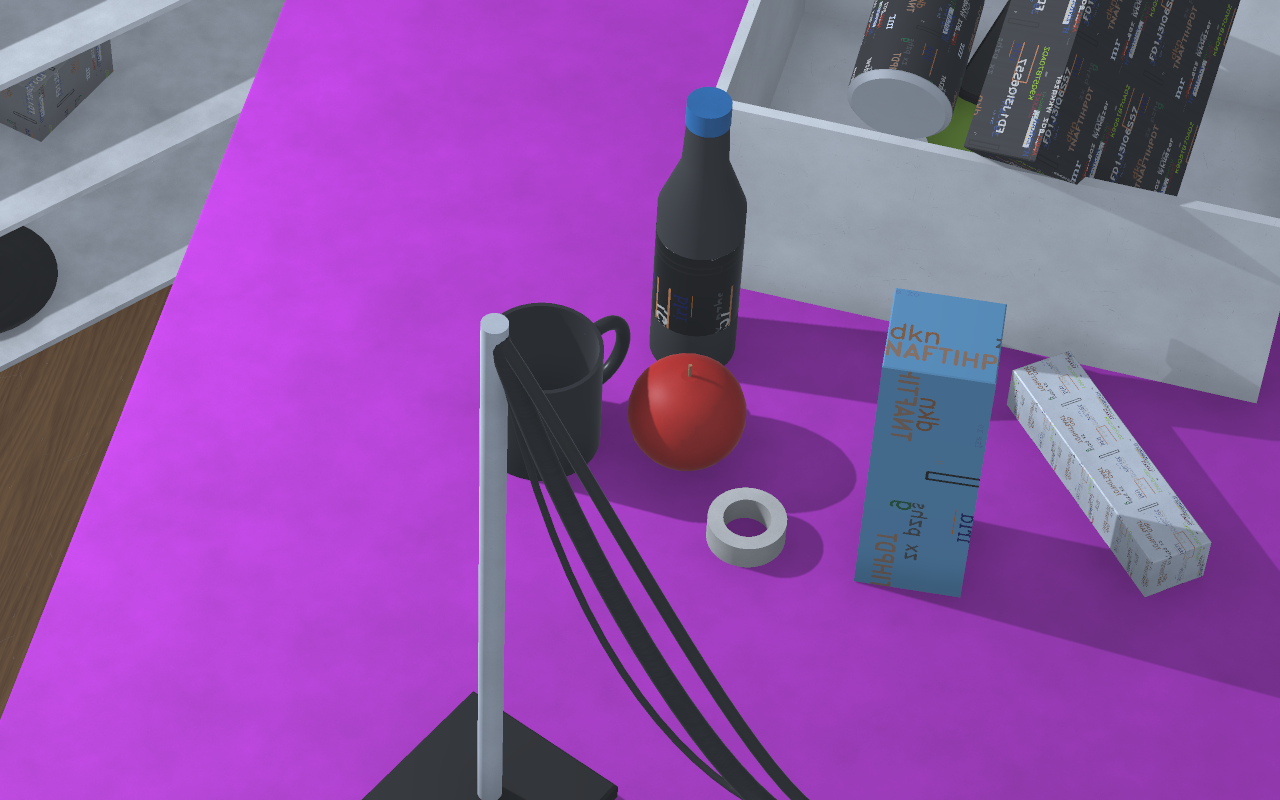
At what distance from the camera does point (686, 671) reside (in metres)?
2.295

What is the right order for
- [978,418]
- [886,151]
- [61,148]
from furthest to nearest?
[61,148], [886,151], [978,418]

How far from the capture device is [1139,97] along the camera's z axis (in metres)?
2.393

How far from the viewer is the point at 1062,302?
2.447m

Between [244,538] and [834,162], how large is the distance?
469 millimetres

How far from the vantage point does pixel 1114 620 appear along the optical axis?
2336 millimetres

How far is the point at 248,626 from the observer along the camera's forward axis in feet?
7.566

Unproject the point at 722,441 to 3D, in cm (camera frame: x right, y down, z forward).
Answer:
(5.5, 2.8, 236.8)

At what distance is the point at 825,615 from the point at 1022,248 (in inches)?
11.56

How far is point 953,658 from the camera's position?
90.96 inches

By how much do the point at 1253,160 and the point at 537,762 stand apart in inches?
30.09

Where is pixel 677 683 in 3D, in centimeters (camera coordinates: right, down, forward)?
(2.1, 15.8, 199.5)

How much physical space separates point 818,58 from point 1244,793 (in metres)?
0.707

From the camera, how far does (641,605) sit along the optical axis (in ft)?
7.643

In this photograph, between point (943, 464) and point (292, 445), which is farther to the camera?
point (292, 445)

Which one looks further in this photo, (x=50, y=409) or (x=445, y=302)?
(x=50, y=409)

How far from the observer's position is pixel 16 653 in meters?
3.321

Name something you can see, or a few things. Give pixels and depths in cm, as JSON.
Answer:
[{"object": "bottle", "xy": [699, 239], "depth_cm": 236.5}]
